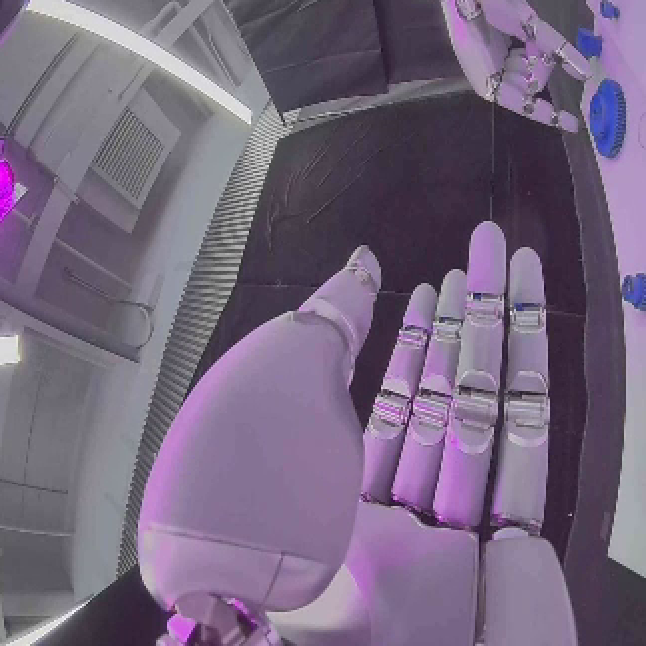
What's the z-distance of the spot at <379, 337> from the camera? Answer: Approximately 76.9cm.
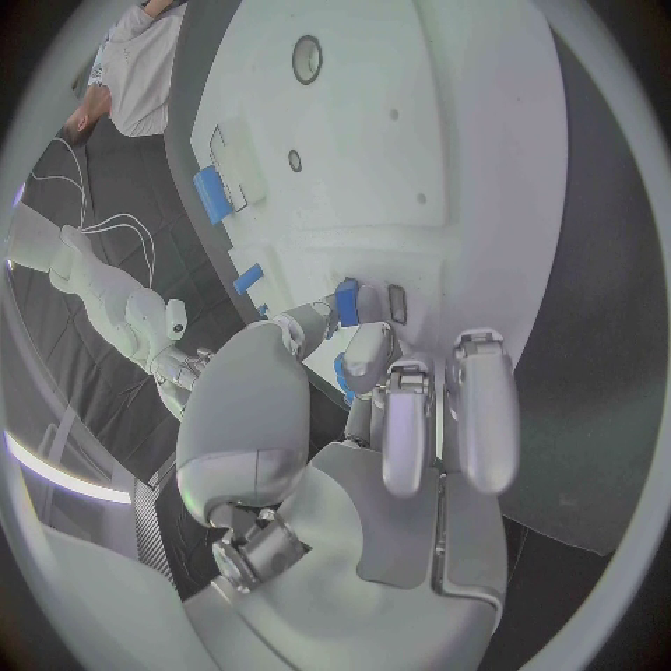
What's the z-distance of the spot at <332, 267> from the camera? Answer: Approximately 14.0cm.
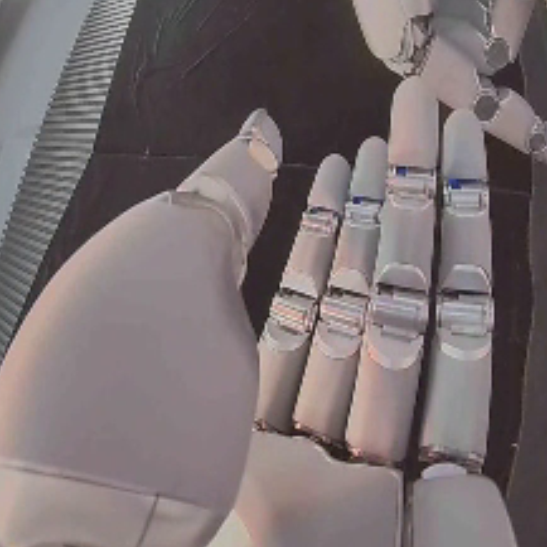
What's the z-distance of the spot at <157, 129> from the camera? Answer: Approximately 97.9cm.
